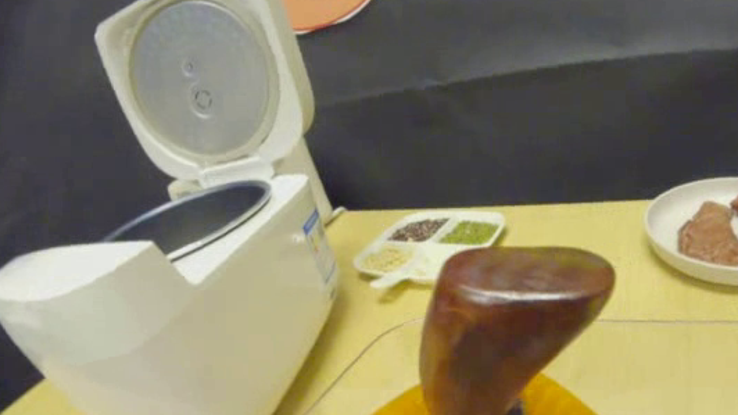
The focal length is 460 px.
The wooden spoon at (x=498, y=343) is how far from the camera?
76 mm
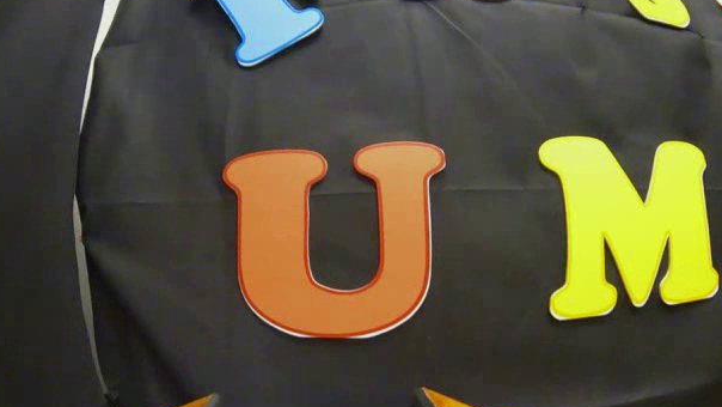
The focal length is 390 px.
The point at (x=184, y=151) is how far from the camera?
507 mm
